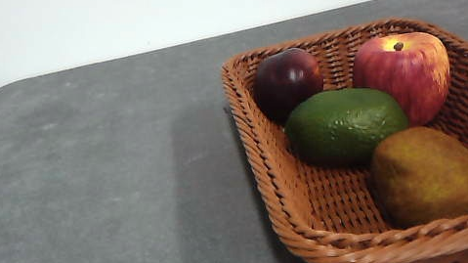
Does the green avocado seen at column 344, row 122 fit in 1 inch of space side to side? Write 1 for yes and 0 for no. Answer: 0
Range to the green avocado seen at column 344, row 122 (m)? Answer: 0.306 metres.
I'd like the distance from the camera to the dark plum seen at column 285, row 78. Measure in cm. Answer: 37.9 centimetres.
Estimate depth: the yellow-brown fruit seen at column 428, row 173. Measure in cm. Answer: 24.6 centimetres.
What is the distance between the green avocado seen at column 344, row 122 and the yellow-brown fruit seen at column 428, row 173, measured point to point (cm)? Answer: 7.5 centimetres.
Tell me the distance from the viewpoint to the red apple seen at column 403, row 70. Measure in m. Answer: 0.325 metres.
